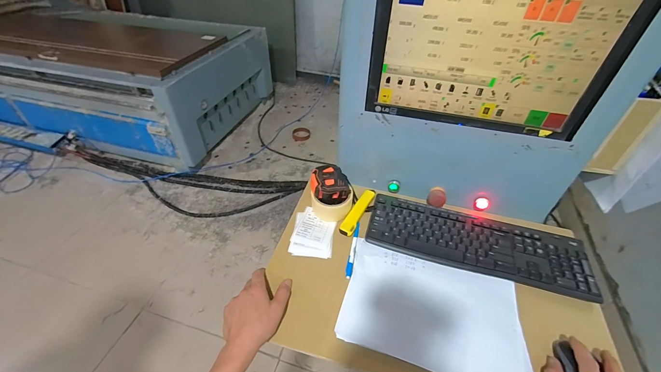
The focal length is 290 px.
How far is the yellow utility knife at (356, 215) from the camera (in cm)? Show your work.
Opposite edges: (371, 190), (343, 234)
Real size parallel to the image plane ≈ 11.9 cm
Size in the image = √((371 - 343)² + (234 - 190)²) = 52 px
Distance = focal length × real size / size in the image = 290 × 11.9 / 52 = 66.4 cm
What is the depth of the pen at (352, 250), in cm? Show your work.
Opposite edges: (357, 222), (347, 279)
Real size parallel to the image plane ≈ 11.6 cm
Size in the image = √((357 - 347)² + (279 - 222)²) = 58 px
Distance = focal length × real size / size in the image = 290 × 11.6 / 58 = 58.0 cm
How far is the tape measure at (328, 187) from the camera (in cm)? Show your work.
Opposite edges: (310, 184), (351, 185)
Real size parallel to the image plane ≈ 8.9 cm
Size in the image = √((351 - 310)² + (185 - 184)²) = 41 px
Distance = focal length × real size / size in the image = 290 × 8.9 / 41 = 63.0 cm
